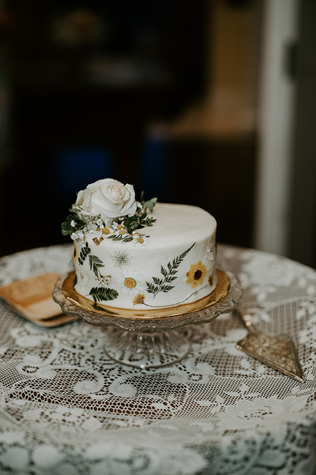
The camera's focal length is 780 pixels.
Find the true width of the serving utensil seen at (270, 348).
A gripper closing on the serving utensil seen at (270, 348) needs an opening of about 2.0 inches.

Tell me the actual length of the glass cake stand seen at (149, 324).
Lengthwise, the glass cake stand seen at (149, 324) comes in at around 9.7 inches.

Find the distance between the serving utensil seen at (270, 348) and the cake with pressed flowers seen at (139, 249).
The real-world distance between the serving utensil seen at (270, 348) and the cake with pressed flowers seen at (139, 249) is approximately 10.6 inches.

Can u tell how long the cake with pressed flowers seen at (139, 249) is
The overall length of the cake with pressed flowers seen at (139, 249) works out to 8.8 inches.

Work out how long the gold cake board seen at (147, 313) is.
Measured end to end, the gold cake board seen at (147, 313) is approximately 8.5 inches.

